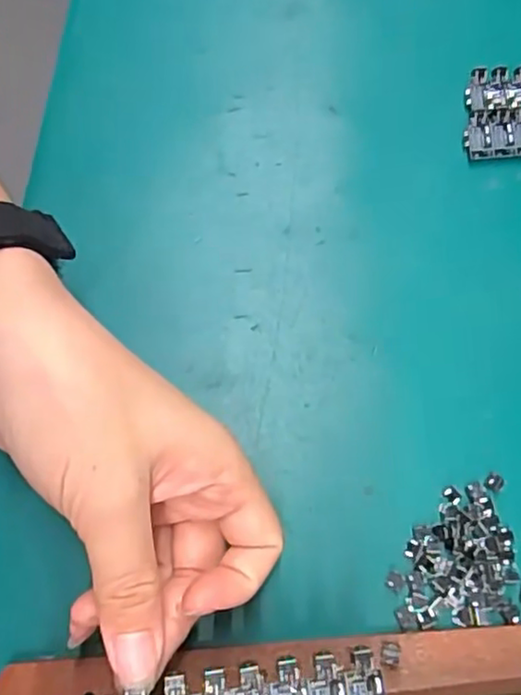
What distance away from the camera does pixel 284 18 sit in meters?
0.322

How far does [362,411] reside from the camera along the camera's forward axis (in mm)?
257

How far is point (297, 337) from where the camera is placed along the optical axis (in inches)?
10.56

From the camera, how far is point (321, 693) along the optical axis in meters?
0.189

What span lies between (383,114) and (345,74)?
0.095 ft

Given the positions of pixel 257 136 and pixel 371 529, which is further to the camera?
pixel 257 136

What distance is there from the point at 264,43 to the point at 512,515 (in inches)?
9.77

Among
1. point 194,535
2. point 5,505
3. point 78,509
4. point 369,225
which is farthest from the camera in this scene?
point 369,225

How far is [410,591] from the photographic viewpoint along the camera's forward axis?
233mm

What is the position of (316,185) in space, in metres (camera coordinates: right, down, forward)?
(0.026, -0.076, 0.291)

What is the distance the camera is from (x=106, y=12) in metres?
0.320

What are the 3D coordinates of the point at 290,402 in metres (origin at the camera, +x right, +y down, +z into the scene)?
(0.012, 0.022, 0.259)

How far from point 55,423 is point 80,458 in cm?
1.2

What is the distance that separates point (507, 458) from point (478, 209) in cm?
11.7

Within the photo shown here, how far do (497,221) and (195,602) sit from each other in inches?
8.32

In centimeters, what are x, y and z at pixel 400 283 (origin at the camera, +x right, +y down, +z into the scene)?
(6.2, -2.9, 27.8)

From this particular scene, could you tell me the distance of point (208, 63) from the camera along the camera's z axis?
0.310 m

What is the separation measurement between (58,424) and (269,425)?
0.324 ft

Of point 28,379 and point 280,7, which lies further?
point 280,7

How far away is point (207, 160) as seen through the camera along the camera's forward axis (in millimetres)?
294

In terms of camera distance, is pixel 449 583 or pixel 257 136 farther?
pixel 257 136

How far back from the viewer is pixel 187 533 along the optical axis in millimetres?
221

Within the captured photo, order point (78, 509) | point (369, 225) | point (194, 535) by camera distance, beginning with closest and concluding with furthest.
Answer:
point (78, 509) → point (194, 535) → point (369, 225)
